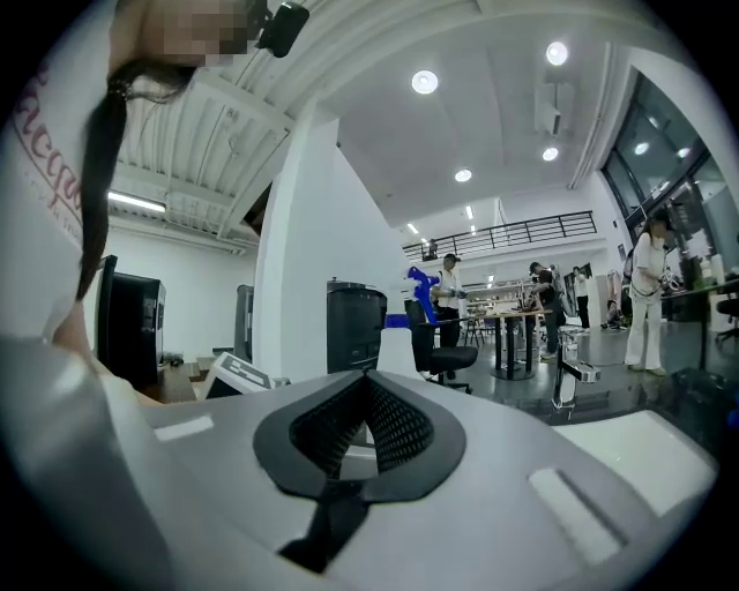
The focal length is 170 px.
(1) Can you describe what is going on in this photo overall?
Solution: A gripper is in the foreground of a large, bright indoor workspace with white walls and a high ceiling. Several people are standing around tables in the background, and another person is very close to the camera on the left.
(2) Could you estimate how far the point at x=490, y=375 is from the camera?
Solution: around 1.73 m
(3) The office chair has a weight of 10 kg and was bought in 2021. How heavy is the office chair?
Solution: 10 kg
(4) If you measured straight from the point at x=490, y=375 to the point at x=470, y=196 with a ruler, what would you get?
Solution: around 6.35 m
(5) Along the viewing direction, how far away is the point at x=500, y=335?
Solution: around 1.93 m
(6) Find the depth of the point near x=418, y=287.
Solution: around 0.24 m
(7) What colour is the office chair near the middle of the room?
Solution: The office chair is black.
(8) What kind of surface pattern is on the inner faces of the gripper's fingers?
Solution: The inner faces have a textured, grid-like pattern of small bumps or holes.
